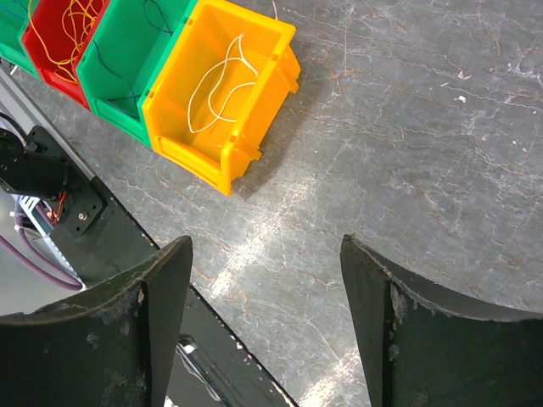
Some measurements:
gripper advance to level with the green bin located at (137,36): 0.366 m
the yellow plastic bin located at (225,160) forward separation from fingertips along the approach axis: 0.162 m
the yellow plastic bin located at (225,160) left-right offset from the gripper axis: 0.040 m left
hand lateral shift for the green bin located at (137,36): 0.168 m left
